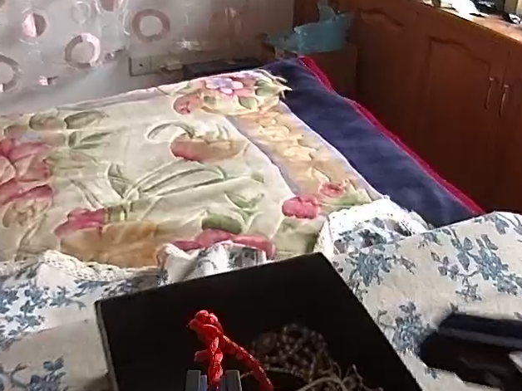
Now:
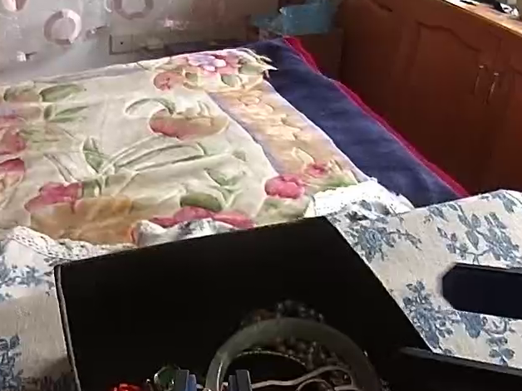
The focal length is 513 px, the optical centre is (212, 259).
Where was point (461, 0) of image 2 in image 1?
[470, 13]
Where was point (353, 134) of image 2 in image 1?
[368, 153]
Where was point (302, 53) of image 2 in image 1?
[317, 73]
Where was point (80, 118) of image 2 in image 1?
[103, 144]
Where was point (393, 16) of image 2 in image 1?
[405, 31]
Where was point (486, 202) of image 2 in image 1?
[479, 225]
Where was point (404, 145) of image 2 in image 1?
[417, 162]
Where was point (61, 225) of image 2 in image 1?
[90, 249]
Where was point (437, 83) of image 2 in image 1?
[450, 96]
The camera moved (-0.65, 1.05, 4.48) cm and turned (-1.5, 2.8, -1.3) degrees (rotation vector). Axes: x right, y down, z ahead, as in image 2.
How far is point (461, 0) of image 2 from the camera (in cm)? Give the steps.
In image 1: (470, 13)
Lens distortion: too large to triangulate
Depth by eye ≈ 132.2 cm
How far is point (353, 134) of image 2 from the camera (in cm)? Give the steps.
In image 1: (368, 153)
Lens distortion: too large to triangulate
Depth by eye ≈ 104.1 cm
